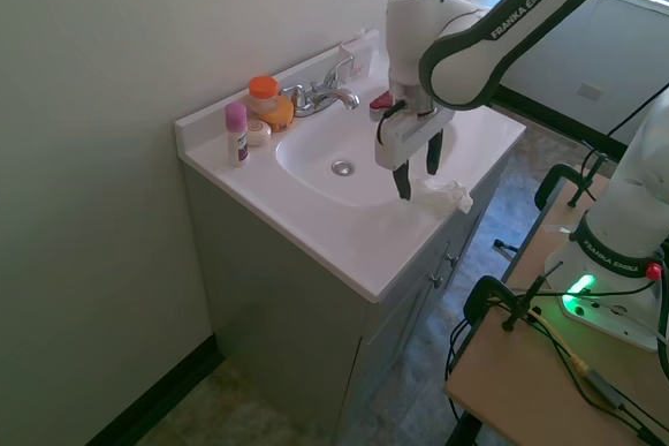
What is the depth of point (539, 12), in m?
0.490
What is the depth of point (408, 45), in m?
0.634
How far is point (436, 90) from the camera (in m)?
0.565
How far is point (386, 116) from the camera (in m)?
0.671
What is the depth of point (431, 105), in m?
0.694
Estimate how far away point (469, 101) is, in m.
0.561
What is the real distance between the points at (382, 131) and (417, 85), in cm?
8.6
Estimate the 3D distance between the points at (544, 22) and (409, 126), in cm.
26.4
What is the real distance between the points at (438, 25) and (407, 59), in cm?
6.2
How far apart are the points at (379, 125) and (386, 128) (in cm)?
1.7
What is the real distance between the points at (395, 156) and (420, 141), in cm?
7.1
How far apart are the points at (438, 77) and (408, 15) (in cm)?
11.7
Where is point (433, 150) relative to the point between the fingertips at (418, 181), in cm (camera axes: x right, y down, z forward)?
2.6, -5.7, -1.0
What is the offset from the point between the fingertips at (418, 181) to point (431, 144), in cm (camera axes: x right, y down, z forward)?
2.1, -6.8, -1.4
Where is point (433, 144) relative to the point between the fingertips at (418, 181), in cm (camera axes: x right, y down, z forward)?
2.5, -6.7, -1.7
